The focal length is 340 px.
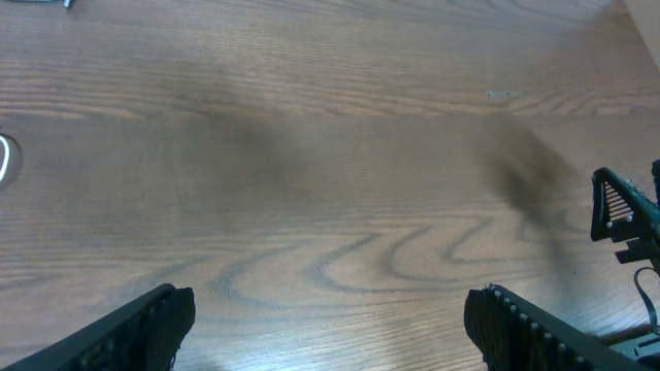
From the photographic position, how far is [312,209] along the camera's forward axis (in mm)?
437

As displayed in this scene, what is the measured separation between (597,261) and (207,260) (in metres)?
0.601

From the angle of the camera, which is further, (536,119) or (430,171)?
(536,119)

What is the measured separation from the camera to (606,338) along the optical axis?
0.502 metres

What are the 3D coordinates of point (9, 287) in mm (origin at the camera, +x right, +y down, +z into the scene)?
(-317, 99, 326)

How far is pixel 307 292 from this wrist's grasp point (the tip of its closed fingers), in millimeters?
323

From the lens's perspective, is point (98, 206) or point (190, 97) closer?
point (98, 206)

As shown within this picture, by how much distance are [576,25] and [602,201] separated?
0.593 m

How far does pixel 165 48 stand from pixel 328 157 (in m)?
0.264

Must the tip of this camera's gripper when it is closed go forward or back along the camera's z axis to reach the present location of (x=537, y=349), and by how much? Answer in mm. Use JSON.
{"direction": "back", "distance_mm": 24}

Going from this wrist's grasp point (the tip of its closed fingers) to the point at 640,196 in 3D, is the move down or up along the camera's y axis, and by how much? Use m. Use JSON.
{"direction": "up", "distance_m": 0.023}

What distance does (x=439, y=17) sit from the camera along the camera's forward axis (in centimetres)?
62.4

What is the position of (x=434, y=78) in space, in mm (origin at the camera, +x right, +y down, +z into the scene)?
(174, -183, 570)

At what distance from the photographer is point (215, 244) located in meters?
0.390

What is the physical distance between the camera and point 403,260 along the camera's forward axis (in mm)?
450

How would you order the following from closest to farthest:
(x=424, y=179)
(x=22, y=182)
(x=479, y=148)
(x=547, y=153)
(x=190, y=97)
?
1. (x=22, y=182)
2. (x=190, y=97)
3. (x=424, y=179)
4. (x=479, y=148)
5. (x=547, y=153)

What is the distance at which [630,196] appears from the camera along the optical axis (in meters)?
0.337

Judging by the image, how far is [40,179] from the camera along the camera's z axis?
1.185 ft

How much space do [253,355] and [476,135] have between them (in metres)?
0.465

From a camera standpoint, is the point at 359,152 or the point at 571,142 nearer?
the point at 359,152

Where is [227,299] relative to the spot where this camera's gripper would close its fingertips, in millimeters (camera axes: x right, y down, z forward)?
(-118, 94, 280)

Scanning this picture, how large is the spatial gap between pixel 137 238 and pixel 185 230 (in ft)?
0.162

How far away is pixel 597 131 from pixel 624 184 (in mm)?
385

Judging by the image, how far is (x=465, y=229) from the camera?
49.2cm

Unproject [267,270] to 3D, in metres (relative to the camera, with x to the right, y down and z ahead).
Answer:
(-0.077, 0.100, 0.398)

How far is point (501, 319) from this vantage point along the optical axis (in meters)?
0.085

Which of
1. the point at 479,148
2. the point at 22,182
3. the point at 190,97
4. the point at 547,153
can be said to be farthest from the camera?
the point at 547,153
